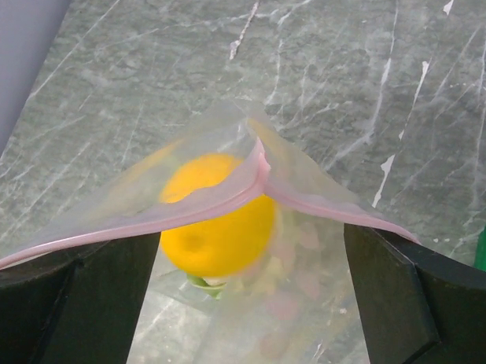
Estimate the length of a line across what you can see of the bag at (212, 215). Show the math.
Physical span ~ 25.2 cm
Opposite edges: (180, 300), (255, 103)
Span in pixels = sqrt((255 - 180)**2 + (300 - 103)**2) = 211 px
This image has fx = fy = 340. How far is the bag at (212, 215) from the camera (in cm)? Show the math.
Depth = focal length * physical span / span in pixels = 340 * 25.2 / 211 = 40.6 cm
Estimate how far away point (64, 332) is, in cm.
7.9
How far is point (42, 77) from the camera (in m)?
0.493
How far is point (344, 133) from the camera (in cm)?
38.8
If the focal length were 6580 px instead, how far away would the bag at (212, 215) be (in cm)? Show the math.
Depth = focal length * physical span / span in pixels = 6580 * 25.2 / 211 = 785.9 cm
